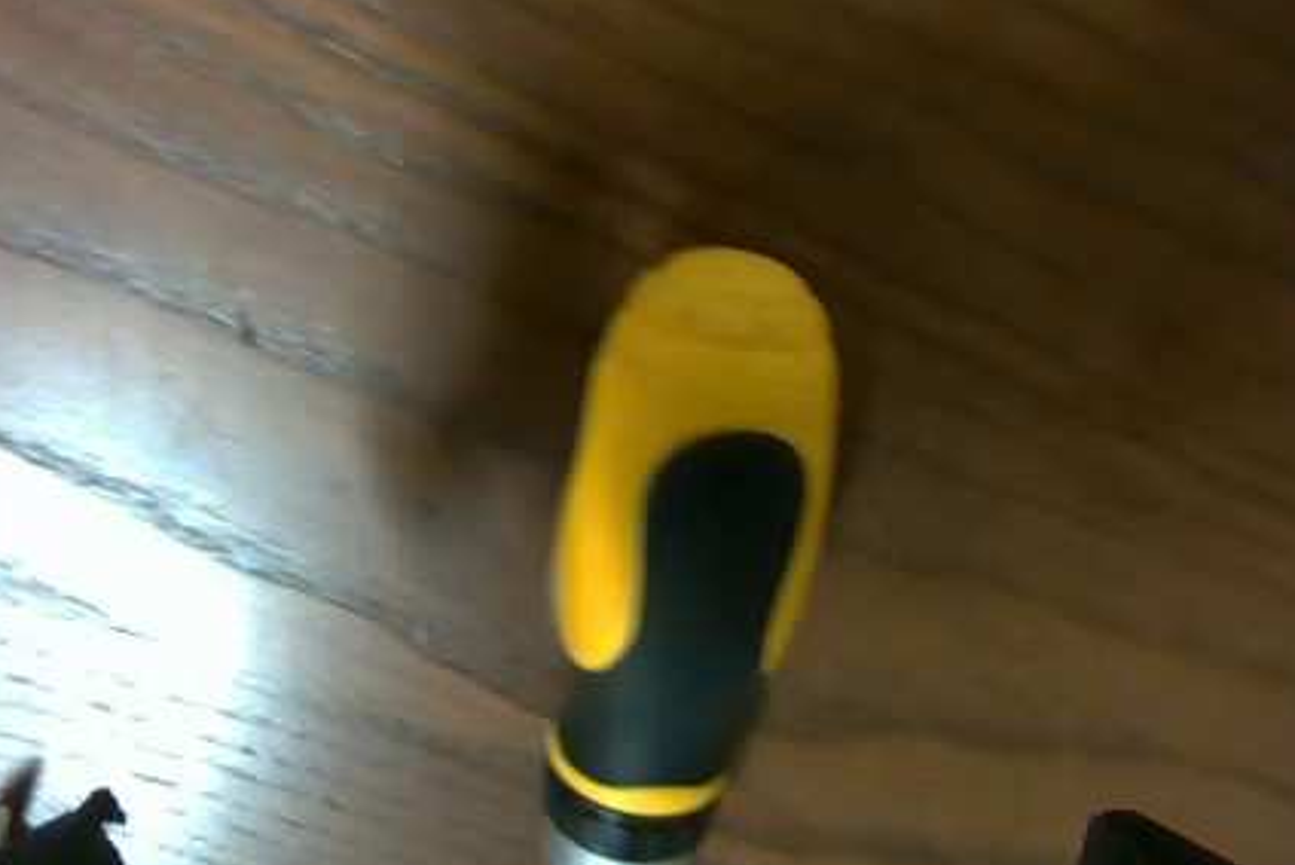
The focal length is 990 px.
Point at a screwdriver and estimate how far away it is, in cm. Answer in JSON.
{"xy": [697, 490], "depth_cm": 10.2}
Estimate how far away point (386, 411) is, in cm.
13.0
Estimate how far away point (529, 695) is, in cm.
14.6
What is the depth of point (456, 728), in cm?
14.8
